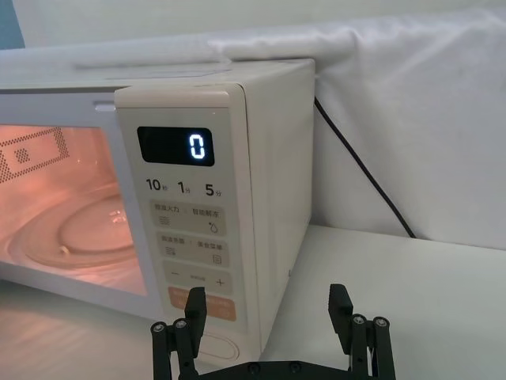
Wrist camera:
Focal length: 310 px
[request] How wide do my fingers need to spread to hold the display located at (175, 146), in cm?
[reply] 2.3 cm.
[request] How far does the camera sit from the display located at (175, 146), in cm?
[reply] 19.3 cm.
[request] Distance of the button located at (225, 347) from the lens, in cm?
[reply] 26.1 cm.
